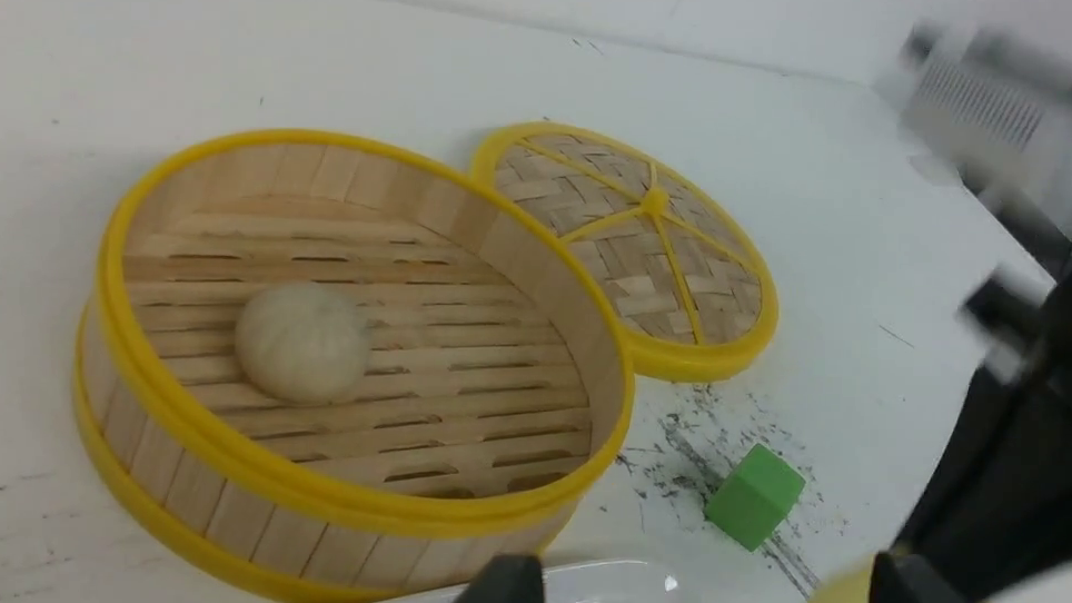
closer one? the lid at (x=667, y=253) / the steamer basket at (x=340, y=503)
In this photo, of the lid at (x=667, y=253) and the steamer basket at (x=340, y=503), the one closer to the camera is the steamer basket.
Is the breadth of the steamer basket at (x=340, y=503) smaller than 140 millimetres?
No
